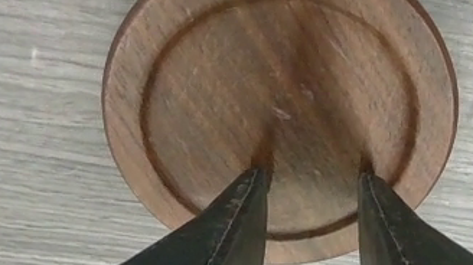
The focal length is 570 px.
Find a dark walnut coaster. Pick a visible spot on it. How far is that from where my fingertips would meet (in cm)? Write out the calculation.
Where the fingertips would meet: pixel (310, 181), depth ≈ 14.9 cm
Dark walnut coaster: pixel (281, 56), depth ≈ 13.6 cm
Ahead = object depth - fingertip depth = 13.6 - 14.9 = -1.3 cm
Right of the fingertips ≈ -0.7 cm
Down from the fingertips ≈ -3.1 cm
Total distance = √(ahead² + right² + down²) = √((-1.3)² + (-0.7)² + (-3.1)²) = 3.4 cm
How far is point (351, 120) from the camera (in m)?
0.144
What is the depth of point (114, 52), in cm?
13.3
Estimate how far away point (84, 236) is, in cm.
16.4
